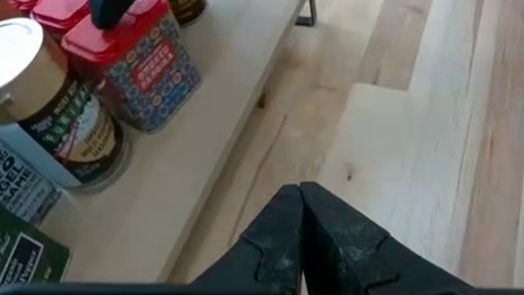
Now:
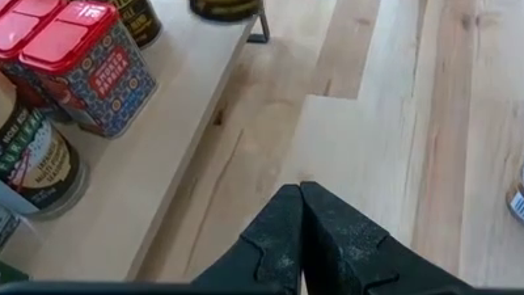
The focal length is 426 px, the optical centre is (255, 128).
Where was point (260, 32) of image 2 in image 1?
[307, 14]
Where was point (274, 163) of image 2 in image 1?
[318, 151]
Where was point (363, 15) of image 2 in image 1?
[416, 2]
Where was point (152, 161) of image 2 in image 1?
[196, 142]
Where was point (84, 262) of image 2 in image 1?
[125, 240]
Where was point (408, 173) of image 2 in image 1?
[461, 171]
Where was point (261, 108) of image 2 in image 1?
[306, 93]
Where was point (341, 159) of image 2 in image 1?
[389, 152]
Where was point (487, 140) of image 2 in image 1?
out of view
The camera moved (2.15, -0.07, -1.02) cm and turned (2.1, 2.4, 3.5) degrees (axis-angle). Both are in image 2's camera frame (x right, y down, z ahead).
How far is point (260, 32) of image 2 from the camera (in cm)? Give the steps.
In image 1: (307, 14)
Lens distortion: small
Corrected for the turn = (307, 14) rotated by (-2.1, -2.4, -3.5) degrees = (282, 29)
Disparity in x = 282 - 260 = 22 px
Pixels from centre = 282 - 255 = 27 px
Depth = (focal length * move right - pixels from centre * move ahead) / disparity = (426 * 2.15 - 27 * (-1.02)) / 22 = (915.9 - (-27.54)) / 22 = 943.44 / 22 = 42.9 cm
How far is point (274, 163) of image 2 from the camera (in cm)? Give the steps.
In image 1: (318, 151)
Lens distortion: small
Corrected for the turn = (318, 151) rotated by (-2.1, -2.4, -3.5) degrees = (302, 163)
Disparity in x = 302 - 274 = 28 px
Pixels from centre = 302 - 255 = 47 px
Depth = (focal length * move right - pixels from centre * move ahead) / disparity = (426 * 2.15 - 47 * (-1.02)) / 28 = (915.9 - (-47.94)) / 28 = 963.84 / 28 = 34.4 cm
